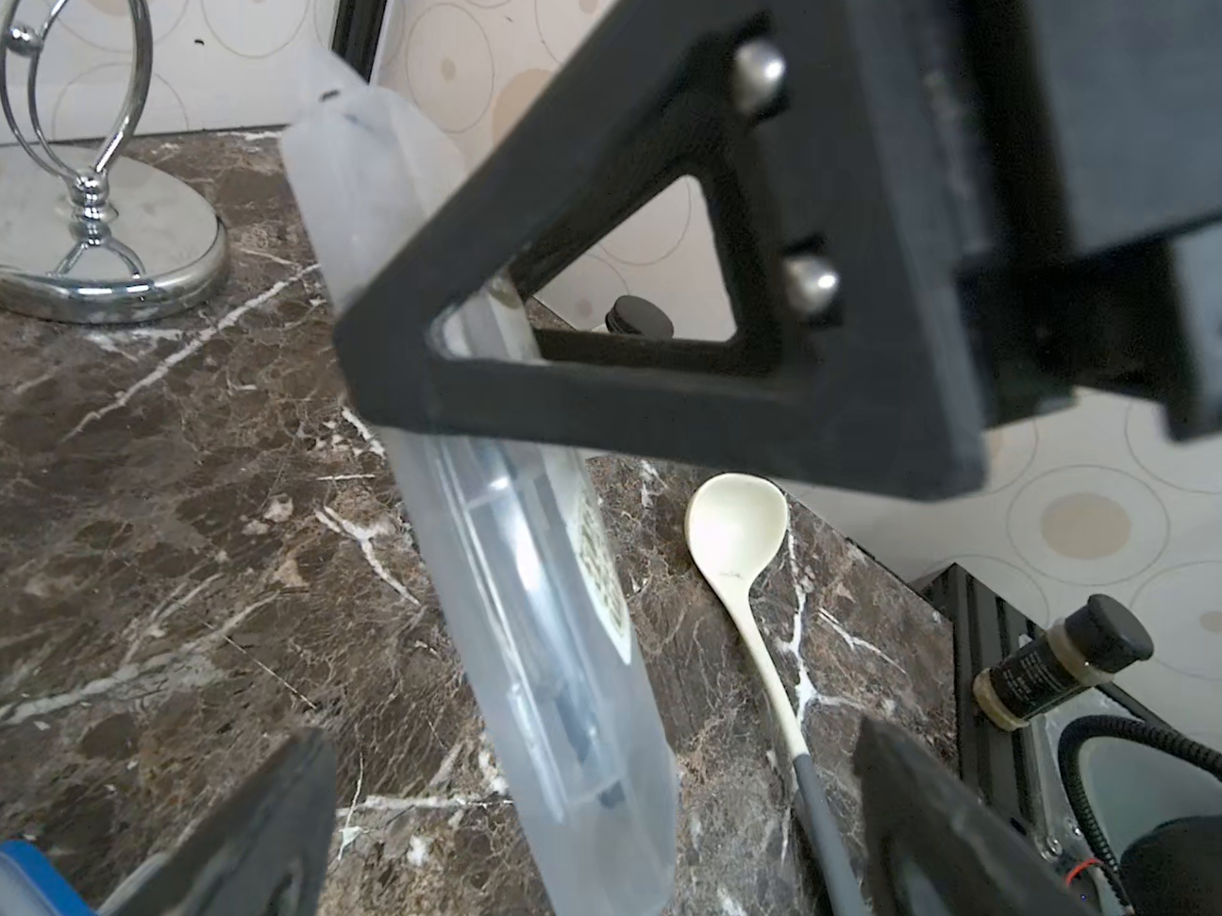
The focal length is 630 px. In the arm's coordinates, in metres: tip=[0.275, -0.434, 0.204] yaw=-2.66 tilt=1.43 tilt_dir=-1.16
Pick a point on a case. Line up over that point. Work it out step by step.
Case: pixel (528, 603)
Going straight down, the gripper lands at: (593, 760)
Gap right in the picture: about -0.015 m
Gap up in the picture: about 0.017 m
Picture right, in the arm's axes = (cos(yaw), sin(yaw)) = (cos(-2.66), sin(-2.66)) = (-0.886, -0.463)
Picture up, in the arm's axes = (-sin(yaw), cos(yaw)) = (0.463, -0.886)
Move = gap right * picture right + gap up * picture up = -0.015 * (-0.886, -0.463) + 0.017 * (0.463, -0.886) = (0.021, -0.008) m
Target = tip + move = (0.275, -0.434) + (0.021, -0.008) = (0.296, -0.442) m
Distance to move = sqrt(0.021^2 + (-0.008)^2) = 0.022 m
Lined up already (within 0.02 m)? 0.022 >= 0.02, so no
